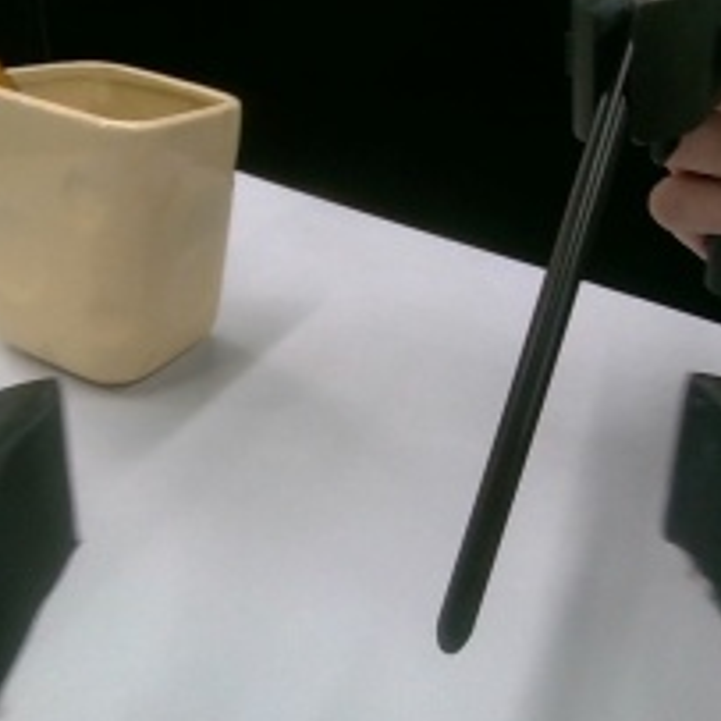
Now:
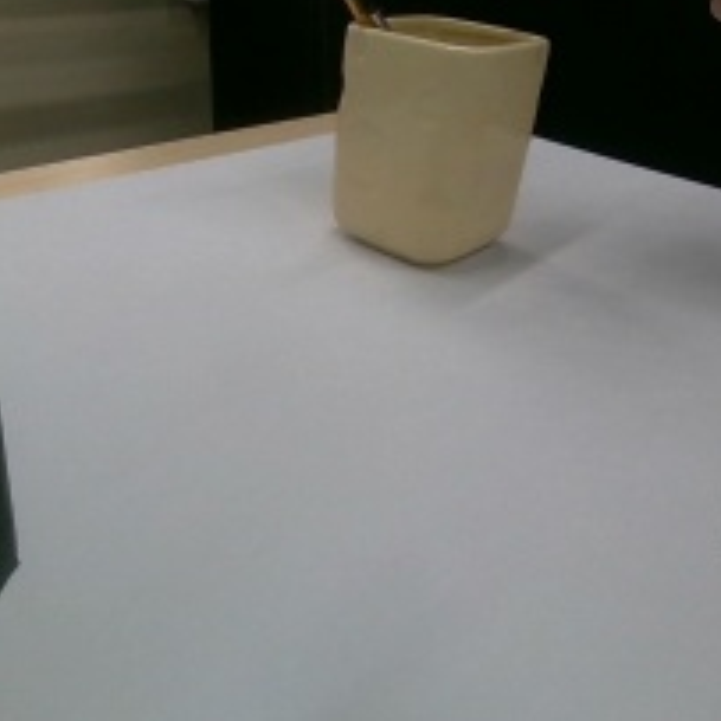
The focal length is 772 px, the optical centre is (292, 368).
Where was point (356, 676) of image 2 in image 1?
out of view
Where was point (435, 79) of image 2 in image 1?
[88, 162]
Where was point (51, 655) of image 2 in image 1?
out of view
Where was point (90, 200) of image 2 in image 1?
out of view
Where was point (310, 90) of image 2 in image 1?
hidden
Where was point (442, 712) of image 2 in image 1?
out of view
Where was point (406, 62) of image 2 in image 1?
[48, 137]
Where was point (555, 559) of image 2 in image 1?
out of view
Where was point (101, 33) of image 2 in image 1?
out of view
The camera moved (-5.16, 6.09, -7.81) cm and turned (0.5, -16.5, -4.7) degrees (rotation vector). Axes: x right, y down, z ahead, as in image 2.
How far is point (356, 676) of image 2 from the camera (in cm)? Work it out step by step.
Match in image 1: out of view, so can't triangulate
Estimated depth ≈ 19.1 cm
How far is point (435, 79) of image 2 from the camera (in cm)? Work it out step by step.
Match in image 1: (88, 162)
Lens distortion: small
With the camera's turn undone = (88, 162) rotated by (-0.5, 16.5, 4.7) degrees = (331, 169)
Parallax in x = 331 - 435 = -104 px
Pixels from centre = 331 - 292 = 39 px
Depth = (focal length * move right - pixels from centre * move ahead) / parallax = (772 * (-5.16) - 39 * (-7.81)) / (-104) = (-3983.52 - (-304.59)) / (-104) = -3678.93 / (-104) = 35.4 cm
